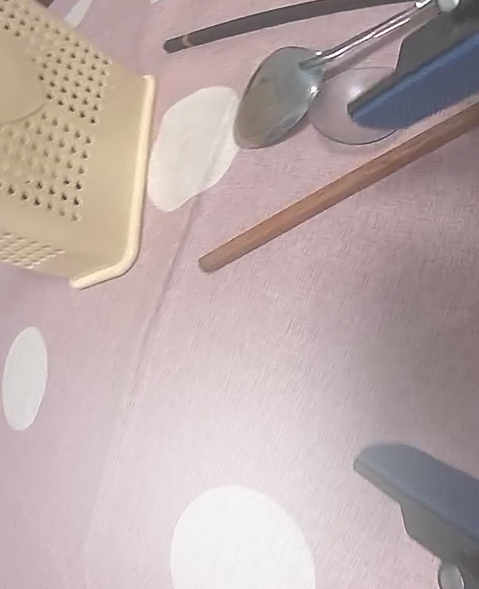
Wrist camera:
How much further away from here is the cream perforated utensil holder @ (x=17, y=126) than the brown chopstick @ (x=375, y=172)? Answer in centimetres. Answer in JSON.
{"value_cm": 3.1}
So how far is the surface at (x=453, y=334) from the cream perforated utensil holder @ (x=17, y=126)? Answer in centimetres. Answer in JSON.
{"value_cm": 19.3}
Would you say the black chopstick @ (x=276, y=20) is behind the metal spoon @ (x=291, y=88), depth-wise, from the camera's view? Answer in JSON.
{"value": true}
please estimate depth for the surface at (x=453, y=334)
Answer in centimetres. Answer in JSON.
{"value_cm": 12.8}
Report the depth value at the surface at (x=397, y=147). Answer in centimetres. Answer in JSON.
{"value_cm": 14.7}
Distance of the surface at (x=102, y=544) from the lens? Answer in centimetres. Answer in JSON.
{"value_cm": 20.1}
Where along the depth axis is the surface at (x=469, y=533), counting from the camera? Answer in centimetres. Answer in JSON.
{"value_cm": 6.4}
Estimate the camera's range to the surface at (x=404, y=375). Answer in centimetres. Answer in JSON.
{"value_cm": 13.5}
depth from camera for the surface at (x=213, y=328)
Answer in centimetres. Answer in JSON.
{"value_cm": 18.8}
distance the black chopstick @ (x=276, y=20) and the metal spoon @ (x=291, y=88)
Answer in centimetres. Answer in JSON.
{"value_cm": 6.5}
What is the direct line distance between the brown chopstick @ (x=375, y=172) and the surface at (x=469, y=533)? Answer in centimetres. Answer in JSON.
{"value_cm": 12.1}
